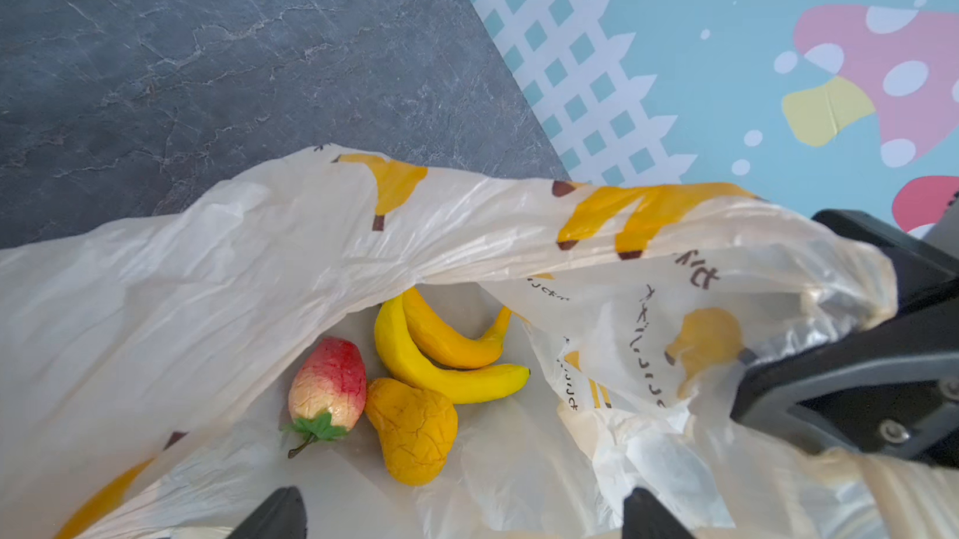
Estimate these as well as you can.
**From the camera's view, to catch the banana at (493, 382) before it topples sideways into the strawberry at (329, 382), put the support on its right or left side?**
left

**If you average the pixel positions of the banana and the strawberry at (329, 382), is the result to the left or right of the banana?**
left

